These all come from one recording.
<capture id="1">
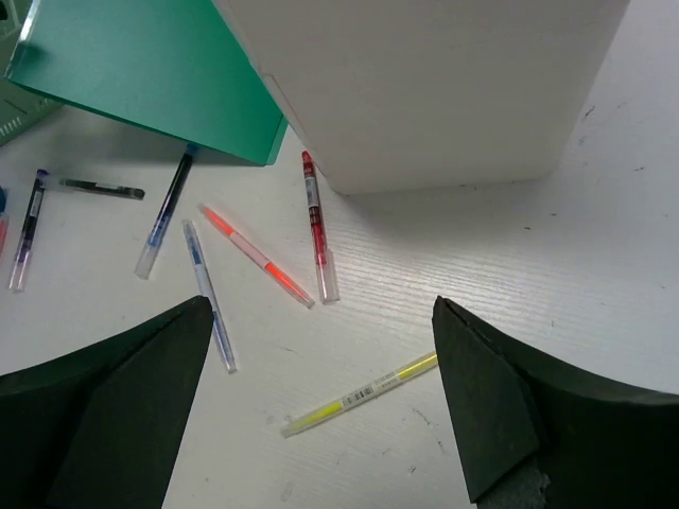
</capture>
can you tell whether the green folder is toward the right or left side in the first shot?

left

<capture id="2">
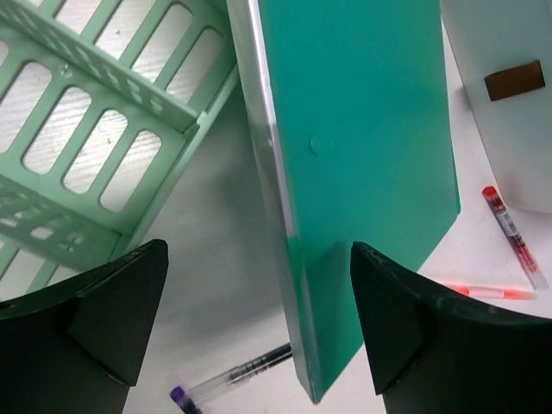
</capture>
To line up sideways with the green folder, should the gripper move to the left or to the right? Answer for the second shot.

right

